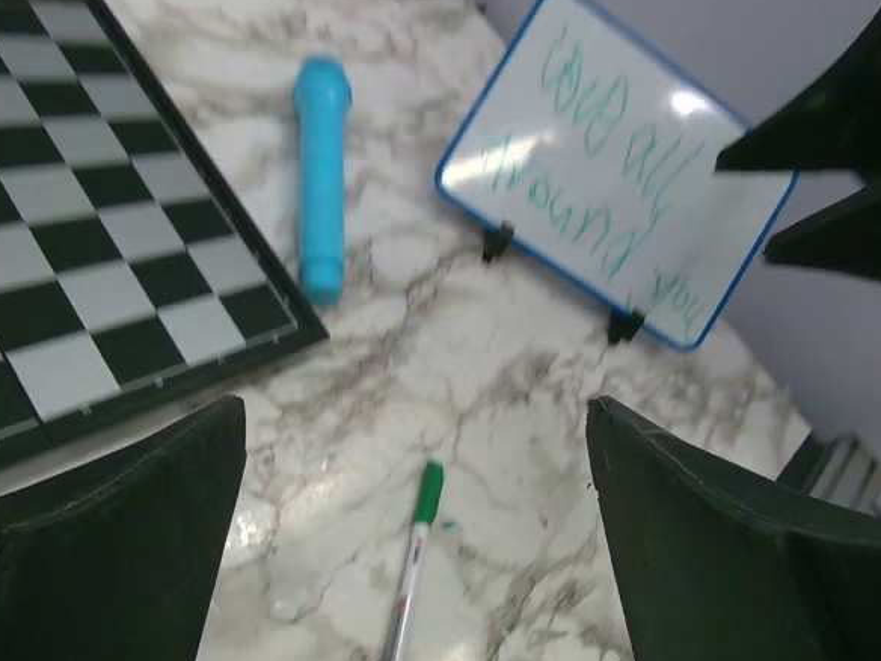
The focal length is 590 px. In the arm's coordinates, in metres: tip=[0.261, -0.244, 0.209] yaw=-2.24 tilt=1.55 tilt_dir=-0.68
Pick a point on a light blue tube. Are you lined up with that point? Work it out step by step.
Light blue tube: at (323, 94)
Where the gripper would land if it went straight down: (234, 596)
Gap right in the picture ~ -0.021 m, after correcting for the viewing angle (in raw pixels, the point is right of the landing spot)
Gap up in the picture ~ 0.363 m
Picture right, in the arm's axes = (cos(yaw), sin(yaw)) = (cos(-2.24), sin(-2.24)) = (-0.620, -0.784)
Picture up, in the arm's axes = (-sin(yaw), cos(yaw)) = (0.784, -0.620)
Move = gap right * picture right + gap up * picture up = -0.021 * (-0.620, -0.784) + 0.363 * (0.784, -0.620) = (0.298, -0.209) m
Target = tip + move = (0.261, -0.244) + (0.298, -0.209) = (0.559, -0.453) m
Distance to move = sqrt(0.298**2 + (-0.209)**2) = 0.364 m
Lined up (within 0.02 m)? 0.364 >= 0.02, so no
